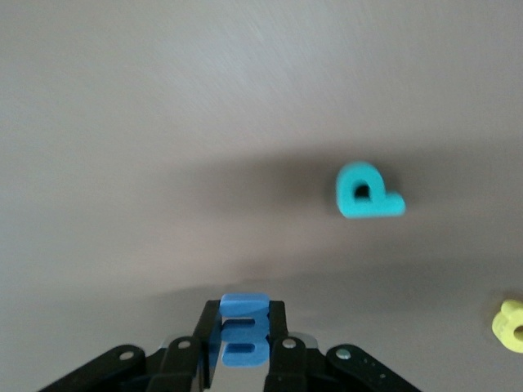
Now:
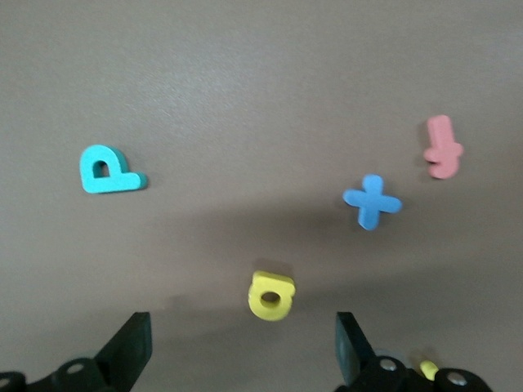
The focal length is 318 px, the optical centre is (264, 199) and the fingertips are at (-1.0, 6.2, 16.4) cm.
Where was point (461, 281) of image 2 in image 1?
out of view
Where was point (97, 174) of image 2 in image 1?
[356, 196]
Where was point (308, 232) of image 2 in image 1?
out of view
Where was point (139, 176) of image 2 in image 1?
[403, 201]
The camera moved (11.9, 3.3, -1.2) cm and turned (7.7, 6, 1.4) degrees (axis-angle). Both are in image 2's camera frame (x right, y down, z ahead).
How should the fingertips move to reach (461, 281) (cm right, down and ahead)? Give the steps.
Same point in image 1: out of view, so can't triangulate
Depth: about 18.5 cm
Right of the camera = (x - centre x) * depth / focal length = (461 - 264) * 18.5 / 318 = 11.5 cm
Down from the camera = (y - centre y) * depth / focal length = (281 - 199) * 18.5 / 318 = 4.8 cm
Offset = (right, down, depth) - fingertips = (11.5, 4.8, 18.5) - (-1.0, 6.2, 16.4) = (12.5, -1.4, 2.1) cm
If I closed now, would that point be between the fingertips? no
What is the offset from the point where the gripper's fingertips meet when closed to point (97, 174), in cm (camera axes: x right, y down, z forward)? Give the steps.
Same point in image 1: (356, 196)
Lens distortion: small
Without the rotation = (356, 196) rotated by (-7.7, -6, -1.4) degrees = (322, 237)
Parallax in x = 322 - 97 = 225 px
Pixels from centre = 322 - 264 = 58 px
Depth = (focal length * move right - pixels from centre * move ahead) / parallax = (318 * 11.9 - 58 * (-1.2)) / 225 = (3784.2 - (-69.6)) / 225 = 3853.8 / 225 = 17.1 cm
Right of the camera = (x - centre x) * depth / focal length = (97 - 264) * 17.1 / 318 = -9.0 cm
Down from the camera = (y - centre y) * depth / focal length = (174 - 199) * 17.1 / 318 = -1.3 cm
Offset = (right, down, depth) - fingertips = (-9.0, -1.3, 17.1) - (-1.0, 6.2, 16.4) = (-8.0, -7.5, 0.7) cm
If I closed now, would that point be between the fingertips? no
